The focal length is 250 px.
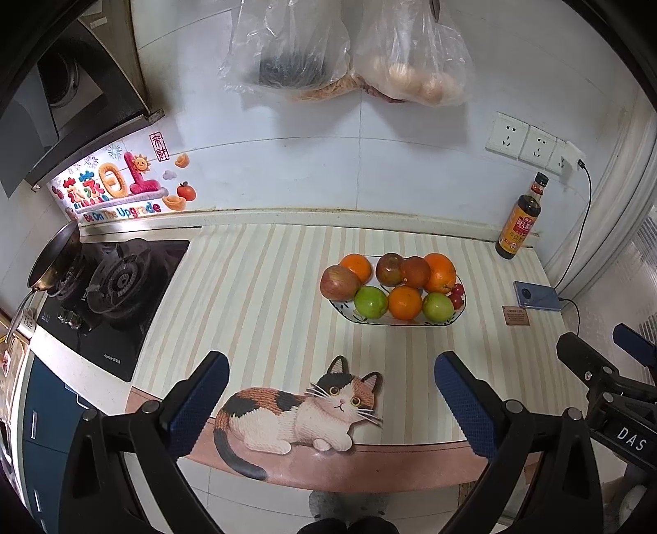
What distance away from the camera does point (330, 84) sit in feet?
1.03

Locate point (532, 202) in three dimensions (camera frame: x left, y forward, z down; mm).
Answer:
(-458, 415, -175)

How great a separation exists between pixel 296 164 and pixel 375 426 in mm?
519

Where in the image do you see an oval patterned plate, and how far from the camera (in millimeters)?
(349, 313), 454 millimeters

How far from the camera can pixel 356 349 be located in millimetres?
428

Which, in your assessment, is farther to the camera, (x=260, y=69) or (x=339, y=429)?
(x=339, y=429)

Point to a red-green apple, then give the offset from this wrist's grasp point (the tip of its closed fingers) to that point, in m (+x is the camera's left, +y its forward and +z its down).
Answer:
(339, 282), offset (-0.015, 0.282, -0.029)

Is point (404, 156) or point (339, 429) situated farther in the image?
point (404, 156)

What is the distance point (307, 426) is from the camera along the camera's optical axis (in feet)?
1.15

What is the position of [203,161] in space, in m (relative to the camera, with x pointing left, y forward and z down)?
(0.296, 0.490, -0.275)

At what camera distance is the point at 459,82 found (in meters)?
0.24

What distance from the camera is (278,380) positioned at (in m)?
0.40

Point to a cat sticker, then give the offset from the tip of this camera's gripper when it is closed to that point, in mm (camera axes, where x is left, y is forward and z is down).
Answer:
[300, 415], offset (47, 230, 183)

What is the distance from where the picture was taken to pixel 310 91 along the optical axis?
323 mm

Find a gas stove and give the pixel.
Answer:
(111, 288)

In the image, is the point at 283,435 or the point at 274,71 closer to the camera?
the point at 274,71

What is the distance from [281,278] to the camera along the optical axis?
1.721ft

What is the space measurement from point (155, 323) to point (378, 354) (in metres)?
0.48

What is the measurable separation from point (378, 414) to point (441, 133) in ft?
1.70

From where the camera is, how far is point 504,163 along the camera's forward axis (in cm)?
40.9

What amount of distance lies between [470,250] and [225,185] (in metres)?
0.63
